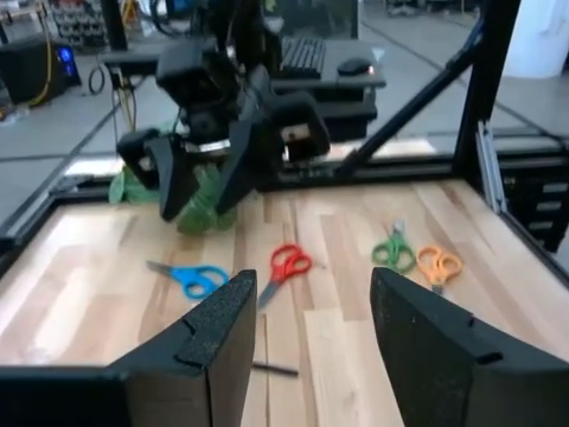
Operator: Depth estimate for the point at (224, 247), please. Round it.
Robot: 0.55 m
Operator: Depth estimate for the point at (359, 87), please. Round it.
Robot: 1.04 m
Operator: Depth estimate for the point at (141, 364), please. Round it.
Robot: 0.06 m
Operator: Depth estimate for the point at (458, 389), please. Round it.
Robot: 0.06 m
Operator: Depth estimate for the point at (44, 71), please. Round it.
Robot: 4.13 m
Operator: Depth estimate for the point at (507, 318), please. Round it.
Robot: 0.43 m
